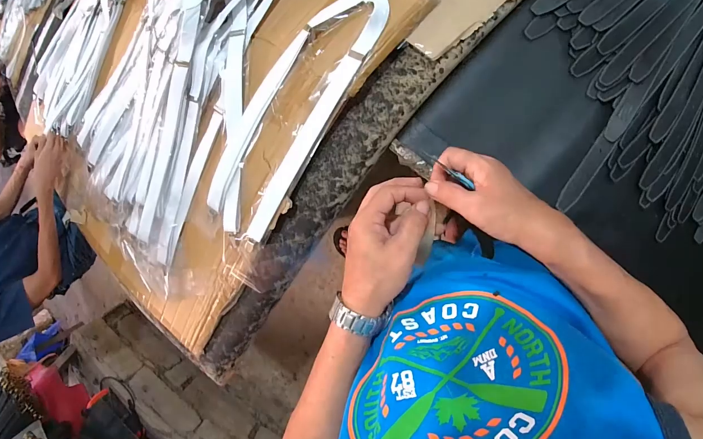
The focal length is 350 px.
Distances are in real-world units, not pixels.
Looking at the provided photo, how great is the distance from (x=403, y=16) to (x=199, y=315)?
2.029 ft

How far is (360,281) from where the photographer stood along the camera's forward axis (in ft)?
1.032

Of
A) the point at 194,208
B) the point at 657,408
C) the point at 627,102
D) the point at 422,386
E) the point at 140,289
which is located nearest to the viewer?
the point at 657,408

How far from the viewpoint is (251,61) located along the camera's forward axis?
49.4 cm

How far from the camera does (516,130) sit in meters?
0.477

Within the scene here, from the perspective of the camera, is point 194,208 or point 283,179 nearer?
point 283,179

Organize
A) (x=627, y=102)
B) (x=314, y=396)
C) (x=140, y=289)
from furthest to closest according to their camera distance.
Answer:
(x=140, y=289) > (x=627, y=102) > (x=314, y=396)

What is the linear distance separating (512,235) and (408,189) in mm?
113

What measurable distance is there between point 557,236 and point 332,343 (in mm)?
235

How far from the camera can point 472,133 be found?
0.494 m

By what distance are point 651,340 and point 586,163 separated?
0.314m

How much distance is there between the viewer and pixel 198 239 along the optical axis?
0.576m

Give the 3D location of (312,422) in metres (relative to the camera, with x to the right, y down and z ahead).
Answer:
(-0.046, 0.203, 0.306)

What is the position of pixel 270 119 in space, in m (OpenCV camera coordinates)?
(-0.126, -0.154, 0.504)

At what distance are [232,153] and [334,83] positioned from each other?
19.2 cm

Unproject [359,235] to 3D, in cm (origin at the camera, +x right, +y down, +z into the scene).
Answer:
(0.8, 1.5, 32.0)

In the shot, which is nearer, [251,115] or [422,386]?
[422,386]

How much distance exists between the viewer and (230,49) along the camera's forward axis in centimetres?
48.0

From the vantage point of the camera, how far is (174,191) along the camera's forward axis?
55.8 centimetres

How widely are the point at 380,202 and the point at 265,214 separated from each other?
0.249m

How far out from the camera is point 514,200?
0.285 meters

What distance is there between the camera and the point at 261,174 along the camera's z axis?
525 millimetres
